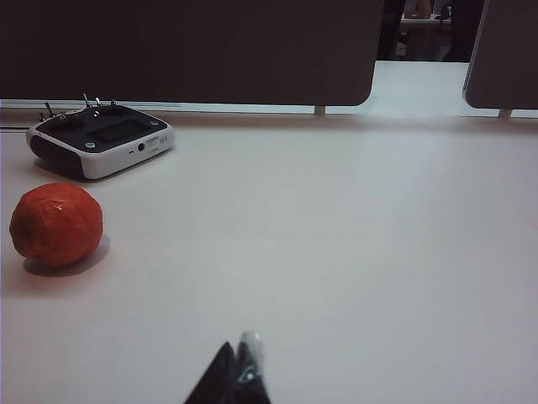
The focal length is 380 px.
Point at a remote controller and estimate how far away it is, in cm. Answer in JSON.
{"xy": [92, 142], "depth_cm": 52.6}
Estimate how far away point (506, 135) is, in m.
0.74
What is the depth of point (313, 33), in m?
0.74
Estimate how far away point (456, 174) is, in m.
0.57
